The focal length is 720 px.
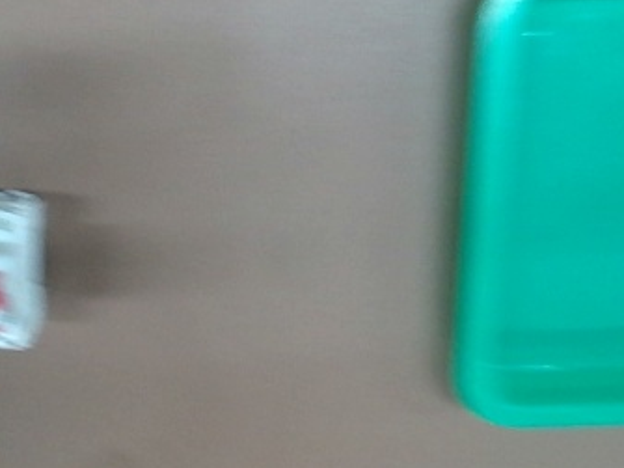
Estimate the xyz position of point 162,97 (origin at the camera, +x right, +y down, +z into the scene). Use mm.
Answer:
(-82, -74, 389)

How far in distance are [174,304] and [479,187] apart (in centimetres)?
18.6

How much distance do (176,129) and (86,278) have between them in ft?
0.339

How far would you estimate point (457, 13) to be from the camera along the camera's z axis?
1.300 ft

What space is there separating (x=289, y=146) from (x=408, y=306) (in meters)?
0.121

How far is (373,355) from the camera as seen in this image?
1.469ft

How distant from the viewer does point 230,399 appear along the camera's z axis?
1.462 ft

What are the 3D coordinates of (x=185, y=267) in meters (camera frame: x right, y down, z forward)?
(-0.075, 0.020, 0.418)

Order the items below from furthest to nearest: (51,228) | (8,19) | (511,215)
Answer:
1. (511,215)
2. (51,228)
3. (8,19)

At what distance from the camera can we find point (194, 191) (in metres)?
0.406

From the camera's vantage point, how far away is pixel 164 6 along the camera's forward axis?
37.6 cm

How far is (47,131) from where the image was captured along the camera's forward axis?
38.6 centimetres

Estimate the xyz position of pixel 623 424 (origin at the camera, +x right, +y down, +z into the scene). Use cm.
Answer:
(18.4, 11.4, 45.6)

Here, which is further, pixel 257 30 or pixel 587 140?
pixel 587 140

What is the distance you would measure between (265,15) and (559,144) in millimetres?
178

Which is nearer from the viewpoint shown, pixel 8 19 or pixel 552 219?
pixel 8 19

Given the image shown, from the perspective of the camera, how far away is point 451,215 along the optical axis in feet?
1.400

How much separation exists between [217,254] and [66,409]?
0.460 feet

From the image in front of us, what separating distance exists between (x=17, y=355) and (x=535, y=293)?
0.314 m

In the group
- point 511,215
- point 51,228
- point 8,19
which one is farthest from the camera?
point 511,215

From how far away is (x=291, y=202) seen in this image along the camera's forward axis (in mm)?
415

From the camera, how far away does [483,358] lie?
0.436 metres

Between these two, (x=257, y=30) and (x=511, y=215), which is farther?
(x=511, y=215)
